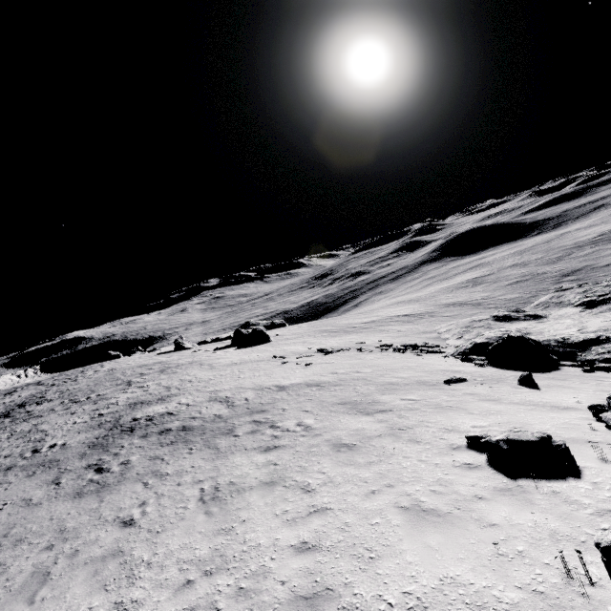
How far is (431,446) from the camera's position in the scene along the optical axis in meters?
8.58

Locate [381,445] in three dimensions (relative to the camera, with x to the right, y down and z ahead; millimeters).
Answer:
(2310, 4256, 9297)

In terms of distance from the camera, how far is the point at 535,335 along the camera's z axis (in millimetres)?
25156

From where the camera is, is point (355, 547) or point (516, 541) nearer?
point (516, 541)

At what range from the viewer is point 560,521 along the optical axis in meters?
4.86

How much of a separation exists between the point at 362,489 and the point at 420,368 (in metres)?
12.6

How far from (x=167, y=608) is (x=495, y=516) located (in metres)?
6.00

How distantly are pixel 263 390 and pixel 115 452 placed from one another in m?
7.69

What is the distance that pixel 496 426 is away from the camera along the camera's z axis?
8.77 metres

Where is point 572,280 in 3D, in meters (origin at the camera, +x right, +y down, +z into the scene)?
(41.95, -3.98, 48.03)

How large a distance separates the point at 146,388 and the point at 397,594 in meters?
26.1

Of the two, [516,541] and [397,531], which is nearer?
[516,541]

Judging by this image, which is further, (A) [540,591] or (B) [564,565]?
(B) [564,565]

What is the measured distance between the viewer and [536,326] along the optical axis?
2788 centimetres

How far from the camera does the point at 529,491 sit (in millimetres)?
5762

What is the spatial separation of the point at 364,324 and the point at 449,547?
1802 inches

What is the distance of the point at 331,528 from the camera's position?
613cm

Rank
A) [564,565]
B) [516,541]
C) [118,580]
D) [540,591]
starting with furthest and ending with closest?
[118,580] → [516,541] → [564,565] → [540,591]

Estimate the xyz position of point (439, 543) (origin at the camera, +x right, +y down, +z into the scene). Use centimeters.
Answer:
(221, 392, 502)

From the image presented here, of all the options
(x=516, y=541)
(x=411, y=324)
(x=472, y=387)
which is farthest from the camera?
(x=411, y=324)

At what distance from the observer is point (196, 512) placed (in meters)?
8.23

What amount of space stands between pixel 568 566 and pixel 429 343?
2738 centimetres

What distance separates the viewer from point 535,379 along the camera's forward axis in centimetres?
1385
